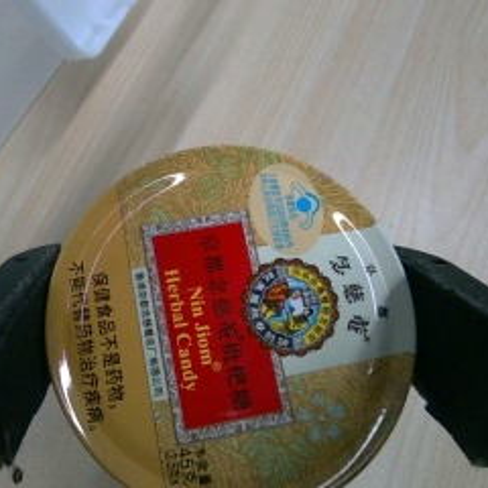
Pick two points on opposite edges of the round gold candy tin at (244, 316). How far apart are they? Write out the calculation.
True size ≈ 6.5 cm
Endpoints: (49, 316), (411, 316)
Size in pixels = 411 − 49 = 362 px
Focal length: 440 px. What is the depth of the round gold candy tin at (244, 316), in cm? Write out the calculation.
Depth = focal length × true size ÷ size in pixels = 440 × 6.5 ÷ 362 = 7.9 cm
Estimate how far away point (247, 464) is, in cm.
7.4
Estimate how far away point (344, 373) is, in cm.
7.7
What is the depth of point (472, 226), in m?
0.174
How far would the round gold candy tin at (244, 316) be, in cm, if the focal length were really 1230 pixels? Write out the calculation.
Depth = focal length × true size ÷ size in pixels = 1230 × 6.5 ÷ 362 = 22.1 cm
